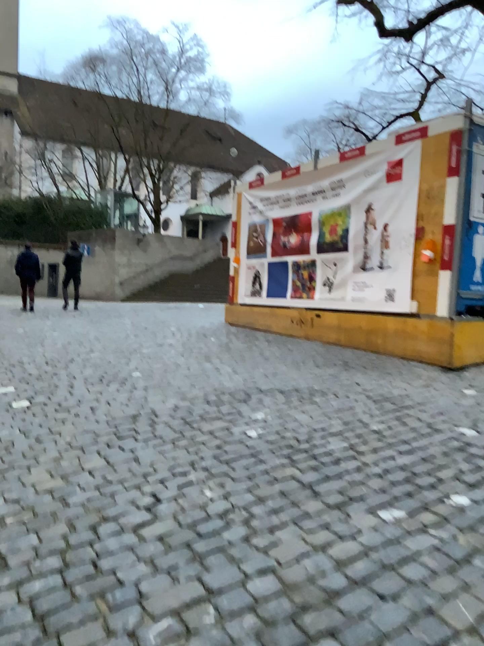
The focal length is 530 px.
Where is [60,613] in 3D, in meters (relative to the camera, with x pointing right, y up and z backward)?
(-0.63, -1.04, -1.87)

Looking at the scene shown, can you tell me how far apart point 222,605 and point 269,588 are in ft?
0.67

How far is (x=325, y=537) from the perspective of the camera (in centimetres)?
236

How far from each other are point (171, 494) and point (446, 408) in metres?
2.45

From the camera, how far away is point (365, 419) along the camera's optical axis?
3.97 m

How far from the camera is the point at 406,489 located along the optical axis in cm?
283

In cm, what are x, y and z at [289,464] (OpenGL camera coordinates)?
(29, -88, -316)

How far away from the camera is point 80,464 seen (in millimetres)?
3129

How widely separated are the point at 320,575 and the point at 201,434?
1.69 meters

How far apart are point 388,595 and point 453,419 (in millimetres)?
2253

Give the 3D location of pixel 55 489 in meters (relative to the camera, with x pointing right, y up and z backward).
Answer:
(-0.98, -0.92, -2.81)

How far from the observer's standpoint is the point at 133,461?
317 cm

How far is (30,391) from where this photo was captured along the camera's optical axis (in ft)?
15.0

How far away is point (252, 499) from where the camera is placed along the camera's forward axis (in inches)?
107

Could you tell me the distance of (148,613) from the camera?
1865 millimetres

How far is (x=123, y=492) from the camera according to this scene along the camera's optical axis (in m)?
2.78
